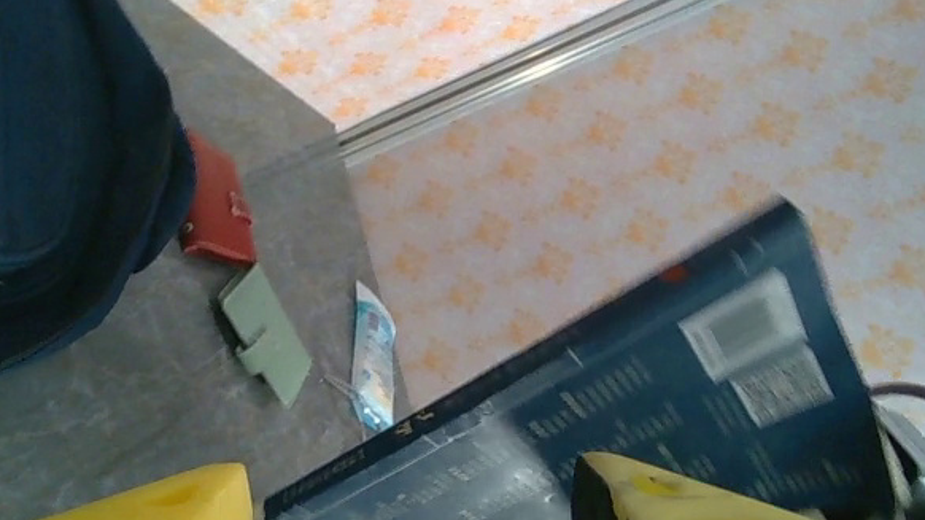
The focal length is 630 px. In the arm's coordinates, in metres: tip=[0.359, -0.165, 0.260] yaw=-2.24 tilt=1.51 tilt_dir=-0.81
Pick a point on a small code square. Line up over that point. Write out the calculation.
Small code square: at (787, 385)
Going straight down, the gripper lands: left of the picture
Error right in the picture ≈ 0.095 m
Error up in the picture ≈ 0.072 m
Picture right, in the arm's axes = (cos(yaw), sin(yaw)) = (cos(-2.24), sin(-2.24)) = (-0.620, -0.784)
Picture up, in the arm's axes = (-sin(yaw), cos(yaw)) = (0.784, -0.620)
Move = error right × picture right + error up × picture up = 0.095 × (-0.620, -0.784) + 0.072 × (0.784, -0.620) = (-0.002, -0.119) m
Goal = tip + move = (0.359, -0.165) + (-0.002, -0.119) = (0.357, -0.284) m
Length of the move = √((-0.002)² + (-0.119)²) = 0.119 m
Lined up before the move (within 0.02 m)? 0.119 ≥ 0.02, so no
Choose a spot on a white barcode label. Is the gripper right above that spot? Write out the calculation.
White barcode label: at (736, 328)
Going straight down, the gripper lands: left of the picture
Error right in the picture ≈ 0.063 m
Error up in the picture ≈ 0.070 m
Picture right, in the arm's axes = (cos(yaw), sin(yaw)) = (cos(-2.24), sin(-2.24)) = (-0.620, -0.784)
Picture up, in the arm's axes = (-sin(yaw), cos(yaw)) = (0.784, -0.620)
Move = error right × picture right + error up × picture up = 0.063 × (-0.620, -0.784) + 0.070 × (0.784, -0.620) = (0.016, -0.093) m
Goal = tip + move = (0.359, -0.165) + (0.016, -0.093) = (0.375, -0.258) m
Length of the move = √(0.016² + (-0.093)²) = 0.094 m
Lined up (within 0.02 m)? 0.094 ≥ 0.02, so no
